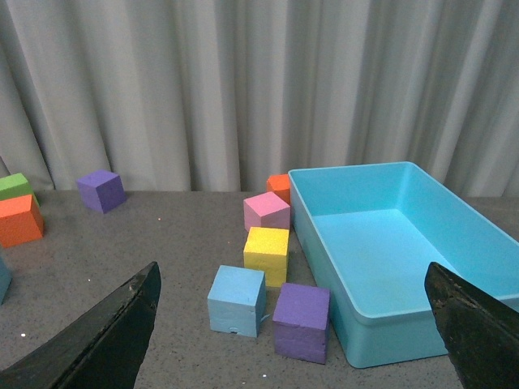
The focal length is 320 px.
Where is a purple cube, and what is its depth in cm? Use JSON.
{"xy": [302, 323], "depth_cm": 34.3}
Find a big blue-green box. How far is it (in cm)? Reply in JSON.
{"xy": [374, 223], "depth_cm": 60.4}
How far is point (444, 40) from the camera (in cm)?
59.8
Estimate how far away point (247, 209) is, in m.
0.558
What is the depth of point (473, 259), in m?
0.457
